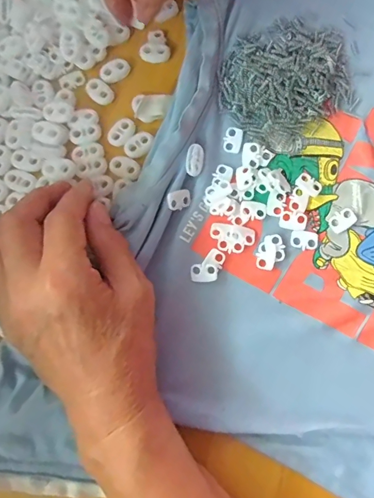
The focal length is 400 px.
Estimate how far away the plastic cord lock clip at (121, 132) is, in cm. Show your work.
Endpoints: (132, 120), (110, 144)
True size: about 2.4 cm
Size in the image = sqrt((132 - 110)^2 + (144 - 120)^2) = 33 px
Depth = focal length * true size / size in the image = 400 * 2.4 / 33 = 29.1 cm
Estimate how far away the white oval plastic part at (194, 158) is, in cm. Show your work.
Endpoints: (197, 143), (192, 177)
True size: about 2.4 cm
Size in the image = sqrt((197 - 192)^2 + (177 - 143)^2) = 34 px
Depth = focal length * true size / size in the image = 400 * 2.4 / 34 = 28.2 cm
